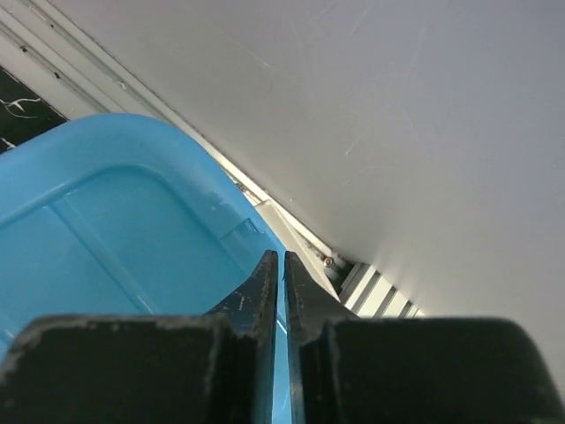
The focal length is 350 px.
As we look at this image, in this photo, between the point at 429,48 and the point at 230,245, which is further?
the point at 230,245

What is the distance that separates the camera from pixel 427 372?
31 mm

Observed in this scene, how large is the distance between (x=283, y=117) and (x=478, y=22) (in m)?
0.14

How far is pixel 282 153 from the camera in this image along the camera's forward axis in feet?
0.91

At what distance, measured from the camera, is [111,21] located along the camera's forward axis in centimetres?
26.2

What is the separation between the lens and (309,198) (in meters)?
0.32

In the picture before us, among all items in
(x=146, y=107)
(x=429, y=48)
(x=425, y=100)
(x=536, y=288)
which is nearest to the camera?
(x=429, y=48)

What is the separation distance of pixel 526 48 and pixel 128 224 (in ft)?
0.52

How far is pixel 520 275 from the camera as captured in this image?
0.706 feet

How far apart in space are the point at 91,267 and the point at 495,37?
0.17 meters

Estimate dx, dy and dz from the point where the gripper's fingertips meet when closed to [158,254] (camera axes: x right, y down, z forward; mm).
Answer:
(-55, -2, 5)

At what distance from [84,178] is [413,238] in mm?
219

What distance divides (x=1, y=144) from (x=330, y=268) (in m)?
0.33

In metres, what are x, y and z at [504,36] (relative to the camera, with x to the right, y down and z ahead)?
(0.068, -0.056, 0.107)

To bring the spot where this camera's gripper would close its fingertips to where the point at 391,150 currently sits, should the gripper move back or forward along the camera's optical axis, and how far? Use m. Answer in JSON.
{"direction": "forward", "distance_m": 0.037}

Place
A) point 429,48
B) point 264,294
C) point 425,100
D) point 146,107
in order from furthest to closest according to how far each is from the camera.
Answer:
point 146,107, point 425,100, point 429,48, point 264,294

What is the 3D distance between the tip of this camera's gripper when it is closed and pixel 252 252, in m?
0.02

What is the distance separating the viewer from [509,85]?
119 mm

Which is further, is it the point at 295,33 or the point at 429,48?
the point at 295,33

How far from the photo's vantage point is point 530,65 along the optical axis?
0.360 feet

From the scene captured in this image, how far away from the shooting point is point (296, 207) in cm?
36.3

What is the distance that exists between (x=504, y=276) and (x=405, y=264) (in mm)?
95

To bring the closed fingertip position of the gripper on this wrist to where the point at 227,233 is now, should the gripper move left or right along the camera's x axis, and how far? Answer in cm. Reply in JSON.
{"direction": "left", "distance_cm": 2.5}

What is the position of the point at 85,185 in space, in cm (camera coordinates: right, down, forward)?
(-8.3, -1.3, 14.2)

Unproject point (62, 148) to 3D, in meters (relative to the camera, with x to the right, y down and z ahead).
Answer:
(-0.088, -0.026, 0.134)

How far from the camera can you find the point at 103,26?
275 mm
